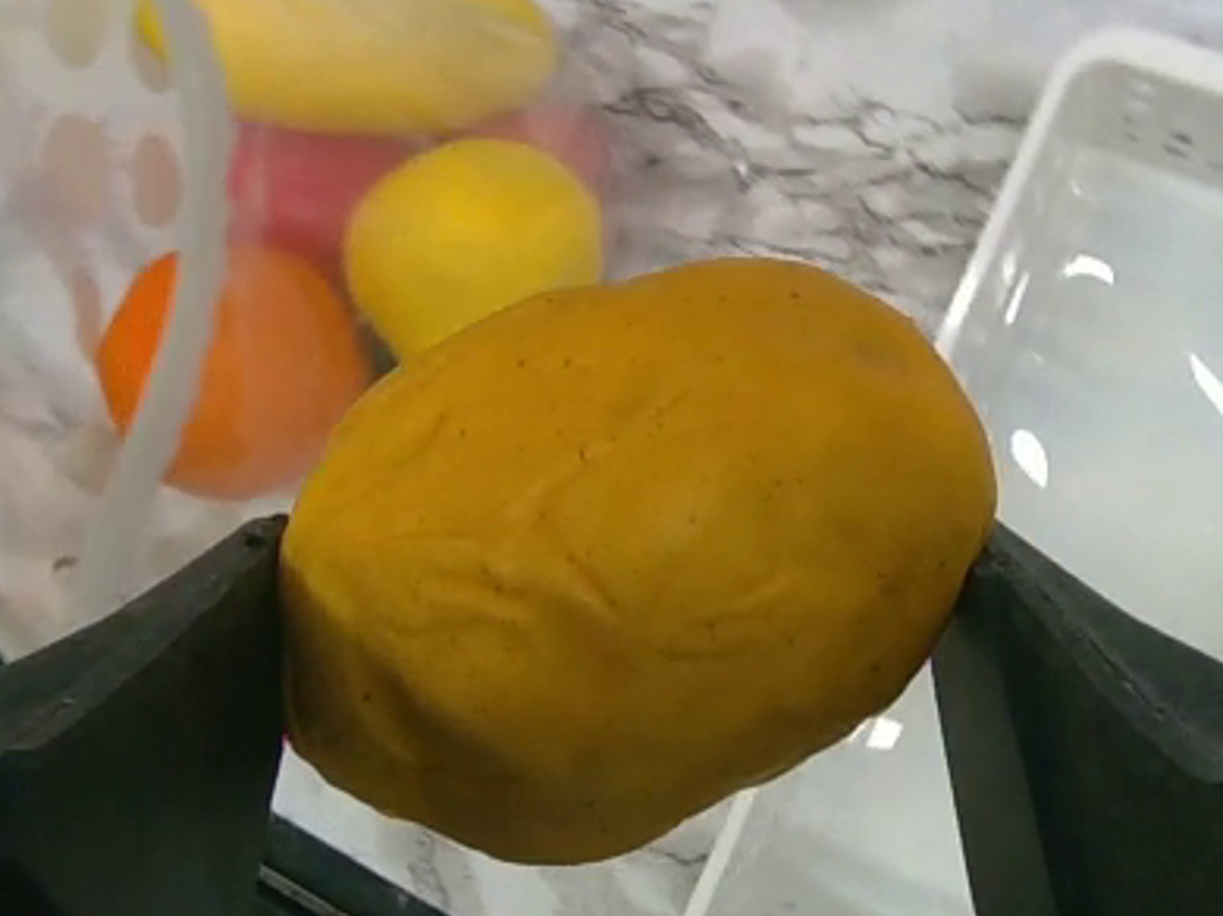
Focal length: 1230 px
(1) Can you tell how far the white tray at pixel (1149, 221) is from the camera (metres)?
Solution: Maybe 0.398m.
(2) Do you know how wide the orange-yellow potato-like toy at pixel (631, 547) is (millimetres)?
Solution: I'd estimate 77mm.
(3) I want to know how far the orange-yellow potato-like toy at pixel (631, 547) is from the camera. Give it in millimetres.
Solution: Somewhere near 114mm.
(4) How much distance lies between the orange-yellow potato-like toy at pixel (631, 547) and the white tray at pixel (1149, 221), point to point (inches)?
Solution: It comes to 13.0in.
